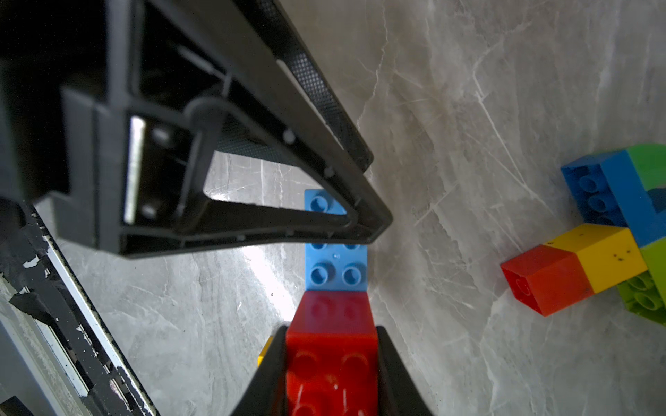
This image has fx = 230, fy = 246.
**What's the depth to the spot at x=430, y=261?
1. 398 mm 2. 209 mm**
2.

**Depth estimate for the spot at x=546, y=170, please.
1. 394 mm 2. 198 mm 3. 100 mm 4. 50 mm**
2.

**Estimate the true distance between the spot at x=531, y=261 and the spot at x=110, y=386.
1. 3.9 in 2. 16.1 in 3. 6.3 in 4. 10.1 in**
2.

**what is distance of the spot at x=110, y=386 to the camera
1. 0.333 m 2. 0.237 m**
2.

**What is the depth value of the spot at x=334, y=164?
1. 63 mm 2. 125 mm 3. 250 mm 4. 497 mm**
1.

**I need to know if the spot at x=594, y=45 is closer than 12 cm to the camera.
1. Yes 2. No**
2.

